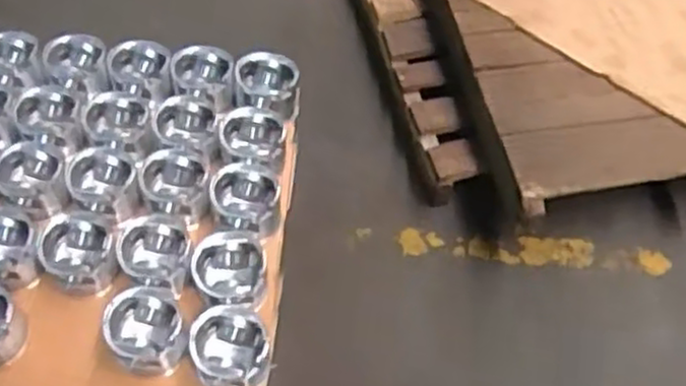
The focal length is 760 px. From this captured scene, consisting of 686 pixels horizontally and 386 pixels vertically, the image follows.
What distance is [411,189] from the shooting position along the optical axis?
1.65 m

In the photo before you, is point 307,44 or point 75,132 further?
point 307,44

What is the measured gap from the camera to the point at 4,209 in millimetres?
1220

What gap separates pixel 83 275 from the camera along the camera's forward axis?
3.803ft

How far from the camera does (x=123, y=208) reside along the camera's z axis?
4.092 ft

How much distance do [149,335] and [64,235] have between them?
0.23m

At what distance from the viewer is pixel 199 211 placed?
1.27 metres

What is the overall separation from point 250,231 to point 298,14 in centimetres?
106.2

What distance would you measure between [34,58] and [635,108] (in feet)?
3.86

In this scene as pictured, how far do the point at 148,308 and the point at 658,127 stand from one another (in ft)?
3.35

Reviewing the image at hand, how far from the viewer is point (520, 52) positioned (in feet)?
5.31

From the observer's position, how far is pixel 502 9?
1692 millimetres

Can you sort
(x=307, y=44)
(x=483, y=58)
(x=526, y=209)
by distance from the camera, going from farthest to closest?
1. (x=307, y=44)
2. (x=483, y=58)
3. (x=526, y=209)

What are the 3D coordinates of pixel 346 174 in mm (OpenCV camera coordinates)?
(7, -42, 1695)

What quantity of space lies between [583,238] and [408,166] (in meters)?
0.41

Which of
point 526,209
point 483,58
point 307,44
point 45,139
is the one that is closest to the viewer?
point 45,139

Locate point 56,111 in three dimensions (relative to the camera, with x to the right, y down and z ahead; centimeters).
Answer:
(-51.3, -14.6, 134.4)

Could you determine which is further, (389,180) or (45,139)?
(389,180)

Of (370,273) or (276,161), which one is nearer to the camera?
(276,161)

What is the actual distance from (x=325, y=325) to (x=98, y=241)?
50.9 cm

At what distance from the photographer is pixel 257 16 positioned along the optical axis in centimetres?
222.7

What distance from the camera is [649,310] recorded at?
149.1cm

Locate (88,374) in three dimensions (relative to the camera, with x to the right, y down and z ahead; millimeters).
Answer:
(-381, 272, 1131)
